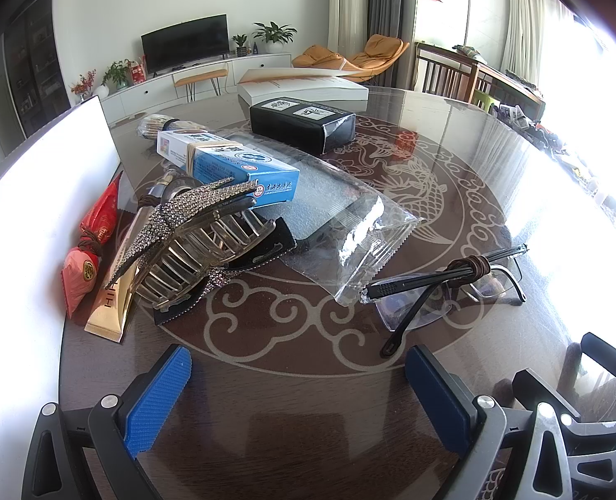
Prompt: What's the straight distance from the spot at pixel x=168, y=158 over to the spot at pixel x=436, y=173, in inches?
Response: 10.1

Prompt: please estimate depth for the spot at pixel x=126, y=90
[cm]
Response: 177.1

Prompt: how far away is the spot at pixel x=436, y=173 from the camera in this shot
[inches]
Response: 9.3

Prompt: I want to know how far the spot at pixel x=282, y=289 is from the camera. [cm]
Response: 13.9

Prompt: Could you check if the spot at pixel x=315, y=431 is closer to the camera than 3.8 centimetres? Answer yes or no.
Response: no

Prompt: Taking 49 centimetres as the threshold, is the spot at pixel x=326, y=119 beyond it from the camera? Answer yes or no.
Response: no

